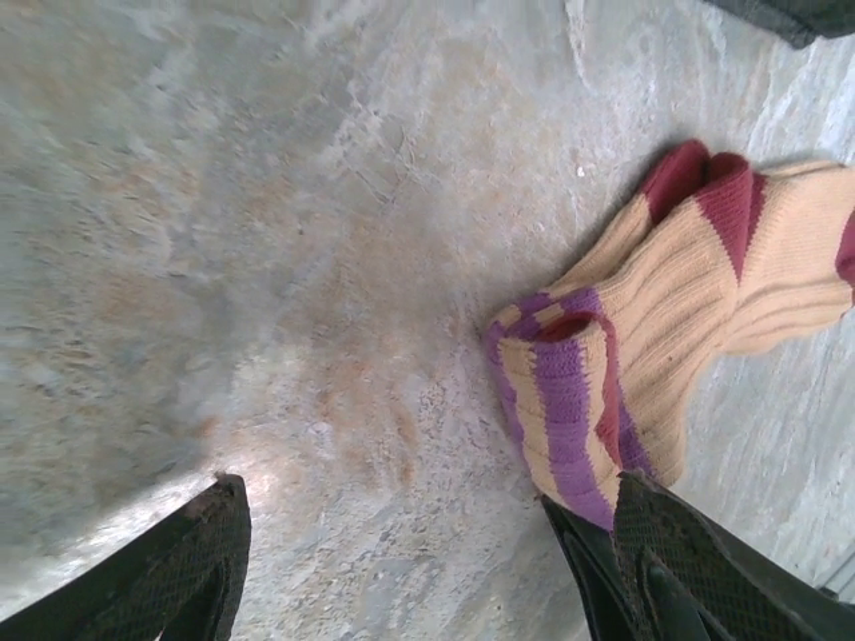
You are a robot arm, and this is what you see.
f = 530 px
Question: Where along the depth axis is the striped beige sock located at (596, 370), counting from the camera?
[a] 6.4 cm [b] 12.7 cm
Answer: b

